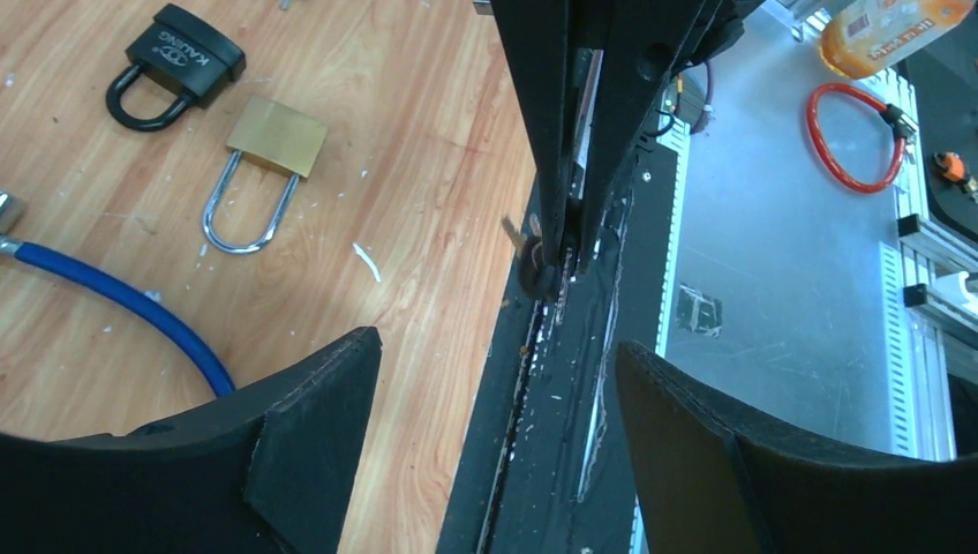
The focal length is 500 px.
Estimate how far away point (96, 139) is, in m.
0.317
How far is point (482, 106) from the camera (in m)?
0.453
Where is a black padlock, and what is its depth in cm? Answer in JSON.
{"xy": [181, 52], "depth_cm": 32.8}
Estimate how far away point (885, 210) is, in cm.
69.4
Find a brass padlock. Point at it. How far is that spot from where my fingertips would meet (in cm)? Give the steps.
Where the fingertips would meet: at (495, 344), depth ~ 14.9 cm
Brass padlock: at (276, 135), depth ~ 35.0 cm
Forward = object depth - fingertip depth = 35.0 - 14.9 = 20.1 cm
Right of the fingertips ~ -15.6 cm
Down from the fingertips ~ -12.2 cm
Total distance = sqrt(forward**2 + right**2 + down**2) = sqrt(20.1**2 + (-15.6)**2 + (-12.2)**2) = 28.2 cm
